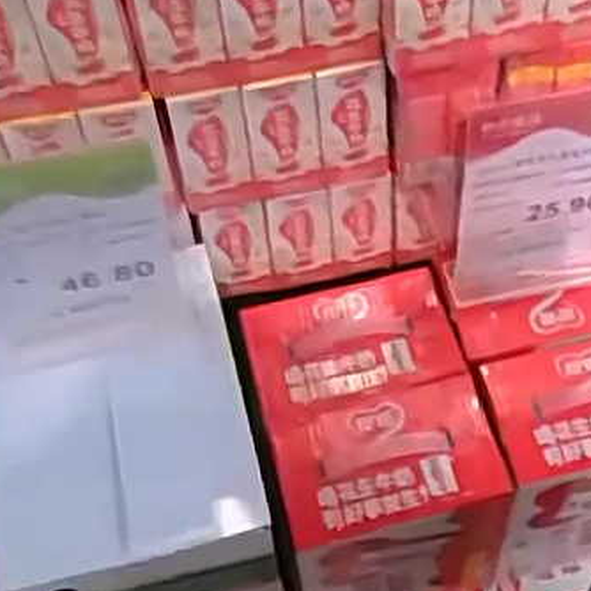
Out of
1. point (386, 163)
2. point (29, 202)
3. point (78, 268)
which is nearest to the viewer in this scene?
point (29, 202)

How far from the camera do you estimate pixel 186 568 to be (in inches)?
29.39

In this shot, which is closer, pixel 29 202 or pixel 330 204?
pixel 29 202

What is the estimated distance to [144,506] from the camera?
2.550ft

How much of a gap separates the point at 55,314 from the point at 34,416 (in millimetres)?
79

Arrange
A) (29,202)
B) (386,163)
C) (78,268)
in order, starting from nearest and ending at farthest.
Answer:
(29,202), (78,268), (386,163)

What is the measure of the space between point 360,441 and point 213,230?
215 mm

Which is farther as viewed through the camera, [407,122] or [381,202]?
[381,202]

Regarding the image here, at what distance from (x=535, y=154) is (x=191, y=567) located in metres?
0.408

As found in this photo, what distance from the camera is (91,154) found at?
0.649 m

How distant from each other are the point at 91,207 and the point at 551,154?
367mm

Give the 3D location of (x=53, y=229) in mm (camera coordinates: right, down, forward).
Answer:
(-165, -47, 704)

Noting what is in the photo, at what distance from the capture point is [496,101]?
77.2 centimetres

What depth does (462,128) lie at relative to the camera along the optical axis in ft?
2.578

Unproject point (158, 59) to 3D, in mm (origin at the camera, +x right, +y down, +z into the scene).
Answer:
(-95, -164, 695)

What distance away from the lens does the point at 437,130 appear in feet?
2.581

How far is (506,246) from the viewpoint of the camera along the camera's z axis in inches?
34.52

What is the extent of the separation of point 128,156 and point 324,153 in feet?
0.634

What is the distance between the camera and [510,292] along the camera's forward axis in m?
0.916

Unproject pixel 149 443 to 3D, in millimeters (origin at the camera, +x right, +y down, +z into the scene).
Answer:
(-110, 111, 787)

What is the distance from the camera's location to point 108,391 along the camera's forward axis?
787 mm

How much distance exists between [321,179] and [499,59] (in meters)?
0.177
